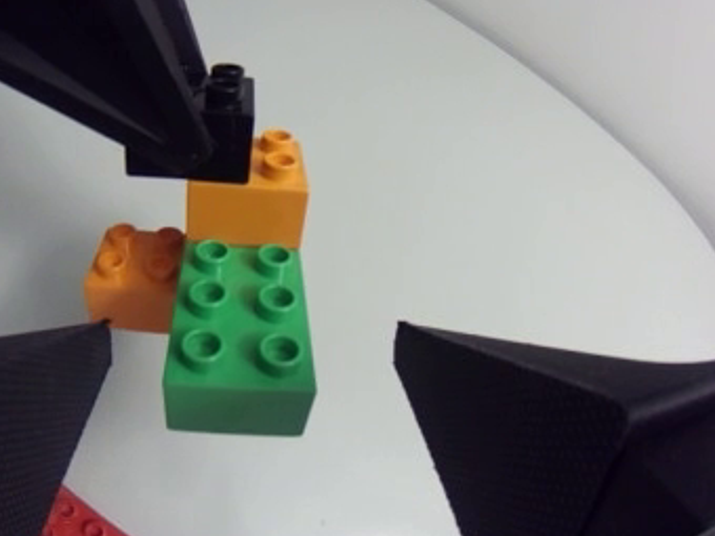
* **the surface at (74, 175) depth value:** 10.1 in
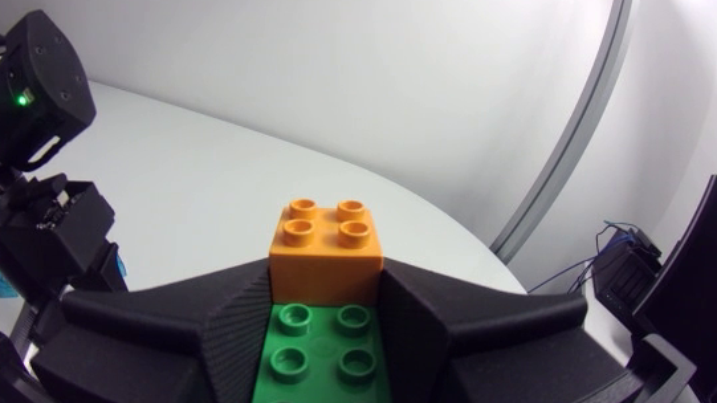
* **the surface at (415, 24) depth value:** 24.6 in
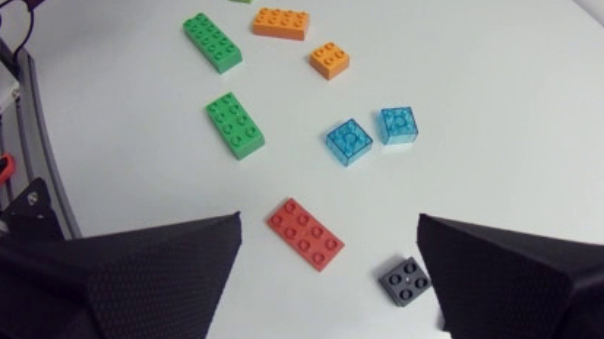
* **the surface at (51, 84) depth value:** 14.6 in
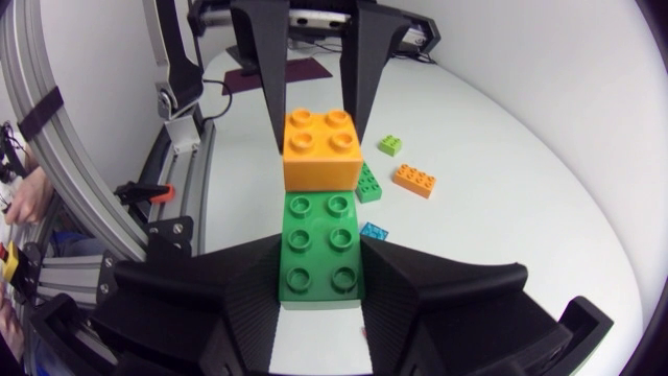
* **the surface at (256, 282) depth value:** 2.4 in
